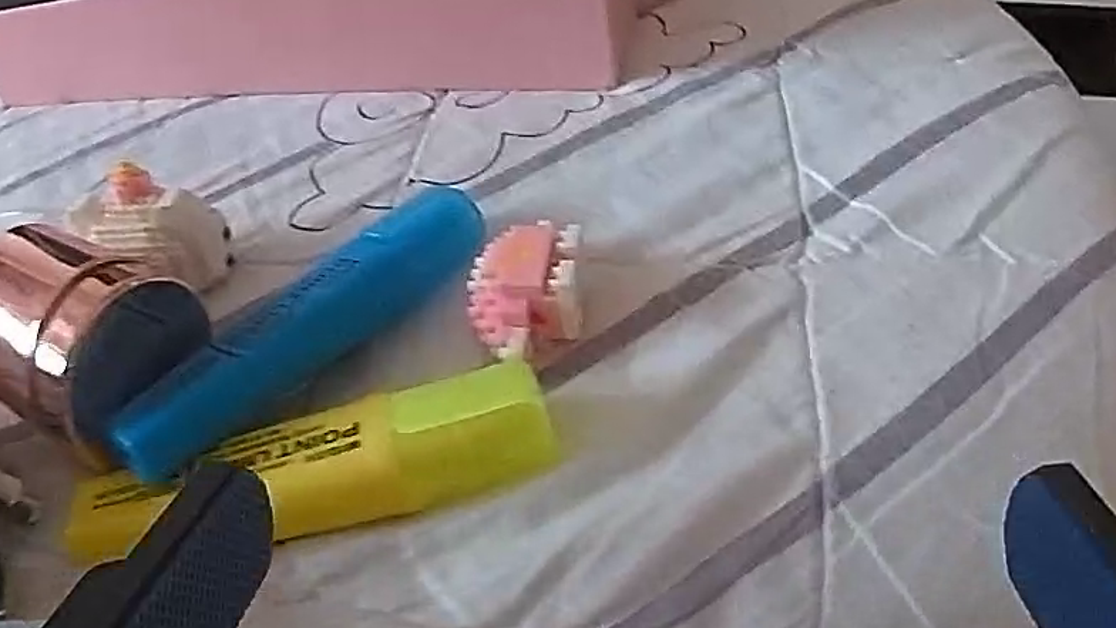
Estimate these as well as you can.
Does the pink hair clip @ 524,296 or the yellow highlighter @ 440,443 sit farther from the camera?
the pink hair clip
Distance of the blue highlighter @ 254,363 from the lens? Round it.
0.17 meters
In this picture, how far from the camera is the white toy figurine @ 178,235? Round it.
0.20 meters
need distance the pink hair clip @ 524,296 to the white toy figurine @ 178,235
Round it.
0.10 meters
